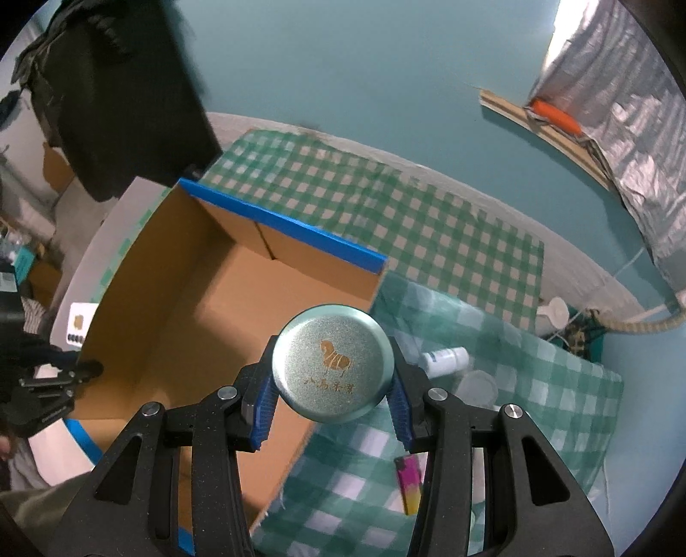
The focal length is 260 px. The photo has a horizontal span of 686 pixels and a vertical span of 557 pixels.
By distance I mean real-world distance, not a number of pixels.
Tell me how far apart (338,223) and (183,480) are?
26.09 inches

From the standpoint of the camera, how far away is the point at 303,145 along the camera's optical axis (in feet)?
2.689

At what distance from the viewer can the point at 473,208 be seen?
0.707 metres

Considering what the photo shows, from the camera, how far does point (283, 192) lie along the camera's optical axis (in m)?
0.778

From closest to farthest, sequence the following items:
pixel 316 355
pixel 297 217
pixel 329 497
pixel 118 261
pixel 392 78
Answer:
pixel 316 355, pixel 329 497, pixel 118 261, pixel 392 78, pixel 297 217

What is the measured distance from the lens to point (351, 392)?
0.083 metres

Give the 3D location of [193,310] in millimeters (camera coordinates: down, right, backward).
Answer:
(41, -169, -288)

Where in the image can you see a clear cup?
[476,386]

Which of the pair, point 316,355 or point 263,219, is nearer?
point 316,355

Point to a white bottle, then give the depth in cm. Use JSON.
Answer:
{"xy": [444, 360], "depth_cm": 23.7}

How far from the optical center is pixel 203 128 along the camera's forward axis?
0.938 m

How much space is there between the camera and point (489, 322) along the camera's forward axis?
0.273m

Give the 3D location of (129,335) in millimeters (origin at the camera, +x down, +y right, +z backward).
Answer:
(65, -227, -227)

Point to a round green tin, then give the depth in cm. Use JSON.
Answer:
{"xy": [332, 362], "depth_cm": 8.6}

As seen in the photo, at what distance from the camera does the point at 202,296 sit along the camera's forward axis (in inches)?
11.62

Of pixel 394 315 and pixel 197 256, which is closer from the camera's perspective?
pixel 394 315

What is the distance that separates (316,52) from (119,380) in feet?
2.616

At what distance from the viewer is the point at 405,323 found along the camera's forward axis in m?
0.279

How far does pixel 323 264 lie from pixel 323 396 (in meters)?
0.170

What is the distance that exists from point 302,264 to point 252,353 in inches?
4.40
